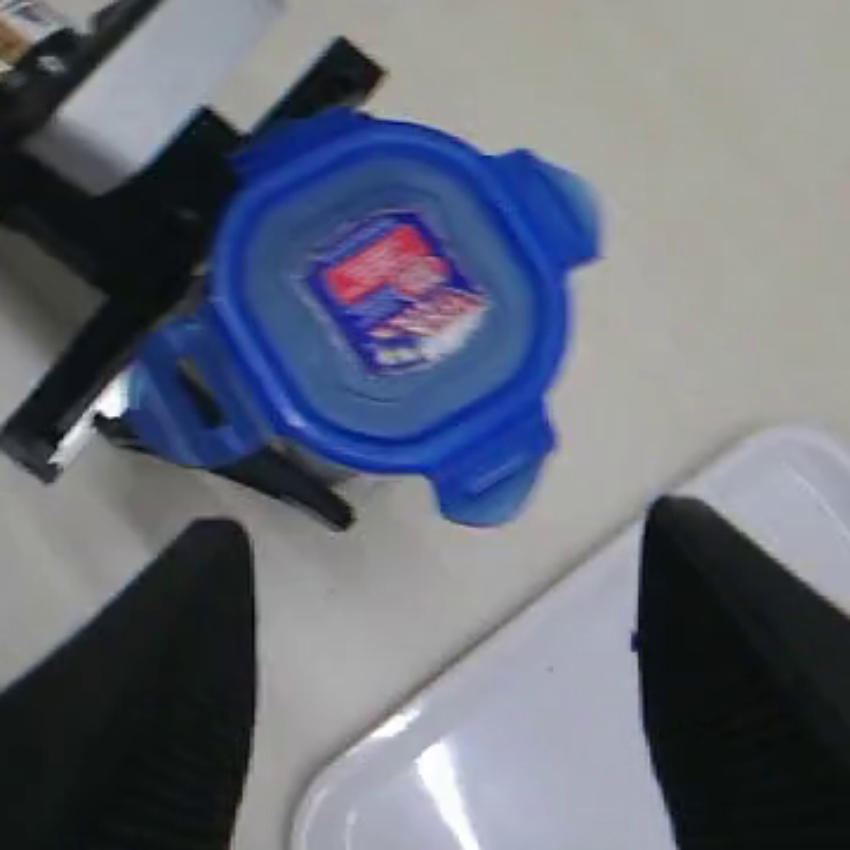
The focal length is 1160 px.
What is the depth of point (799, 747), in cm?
7.5
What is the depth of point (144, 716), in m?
0.08
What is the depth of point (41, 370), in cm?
44.0
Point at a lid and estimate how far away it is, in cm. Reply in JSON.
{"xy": [389, 262], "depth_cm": 28.6}
